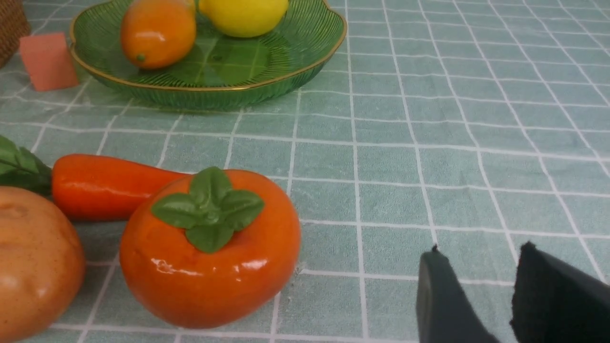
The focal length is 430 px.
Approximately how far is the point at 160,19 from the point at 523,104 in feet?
1.098

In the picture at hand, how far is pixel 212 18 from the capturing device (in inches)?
17.52

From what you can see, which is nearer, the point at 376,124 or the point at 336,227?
the point at 336,227

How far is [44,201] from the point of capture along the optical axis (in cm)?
22.6

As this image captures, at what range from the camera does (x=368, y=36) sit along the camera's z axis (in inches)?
19.10

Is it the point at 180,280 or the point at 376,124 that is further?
the point at 376,124

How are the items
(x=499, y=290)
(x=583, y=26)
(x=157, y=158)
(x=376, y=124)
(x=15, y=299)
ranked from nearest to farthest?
(x=15, y=299) → (x=499, y=290) → (x=157, y=158) → (x=376, y=124) → (x=583, y=26)

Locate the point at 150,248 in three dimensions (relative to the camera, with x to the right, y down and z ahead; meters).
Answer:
(-0.073, 0.031, 0.195)

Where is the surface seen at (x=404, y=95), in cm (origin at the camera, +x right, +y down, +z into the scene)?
(8.4, -7.8, 40.1)

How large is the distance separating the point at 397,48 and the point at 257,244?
0.336 m

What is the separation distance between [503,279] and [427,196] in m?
0.074

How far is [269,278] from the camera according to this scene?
20.2cm

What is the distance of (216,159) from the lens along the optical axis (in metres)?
0.324

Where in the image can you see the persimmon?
(209, 267)

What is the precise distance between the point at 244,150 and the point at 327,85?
4.72 inches

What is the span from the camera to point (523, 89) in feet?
1.367

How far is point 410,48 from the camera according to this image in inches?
18.41

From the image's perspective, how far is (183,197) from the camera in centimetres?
21.1
